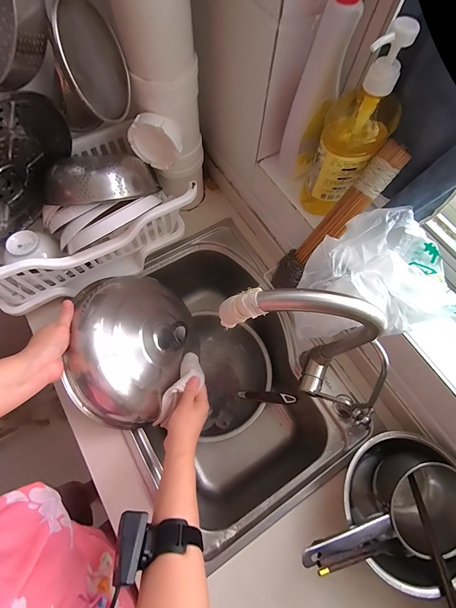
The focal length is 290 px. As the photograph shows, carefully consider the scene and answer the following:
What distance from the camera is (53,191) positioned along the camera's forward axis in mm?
528

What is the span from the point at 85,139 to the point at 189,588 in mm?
743

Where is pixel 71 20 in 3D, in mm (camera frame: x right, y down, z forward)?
(-195, -353, 356)

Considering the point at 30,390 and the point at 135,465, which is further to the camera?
the point at 135,465

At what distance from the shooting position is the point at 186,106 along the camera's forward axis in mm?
496

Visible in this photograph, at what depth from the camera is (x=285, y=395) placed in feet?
2.192

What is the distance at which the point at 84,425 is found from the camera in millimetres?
520

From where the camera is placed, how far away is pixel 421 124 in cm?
39.3

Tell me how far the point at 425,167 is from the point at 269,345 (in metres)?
0.494

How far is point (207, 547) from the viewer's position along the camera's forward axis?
0.487 metres

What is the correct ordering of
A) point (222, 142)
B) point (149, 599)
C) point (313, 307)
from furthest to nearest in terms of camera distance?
1. point (222, 142)
2. point (149, 599)
3. point (313, 307)

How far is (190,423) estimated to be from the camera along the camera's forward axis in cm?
47.4

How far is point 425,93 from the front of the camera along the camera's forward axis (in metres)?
0.378

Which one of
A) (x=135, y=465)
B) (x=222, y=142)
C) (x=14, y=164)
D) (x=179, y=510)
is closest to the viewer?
(x=179, y=510)

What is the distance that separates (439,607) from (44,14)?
1009 mm

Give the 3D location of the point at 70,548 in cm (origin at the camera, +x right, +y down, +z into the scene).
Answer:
(-23.9, 37.1, 43.2)

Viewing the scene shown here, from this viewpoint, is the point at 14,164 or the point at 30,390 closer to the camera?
the point at 30,390

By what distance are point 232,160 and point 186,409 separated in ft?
1.830

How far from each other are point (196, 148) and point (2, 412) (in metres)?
0.557

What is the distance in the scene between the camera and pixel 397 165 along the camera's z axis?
1.287 feet

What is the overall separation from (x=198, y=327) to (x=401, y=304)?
47.9 cm

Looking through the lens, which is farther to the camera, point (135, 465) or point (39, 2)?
point (135, 465)

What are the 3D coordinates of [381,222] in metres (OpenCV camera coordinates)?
(0.214, -0.113, 0.397)
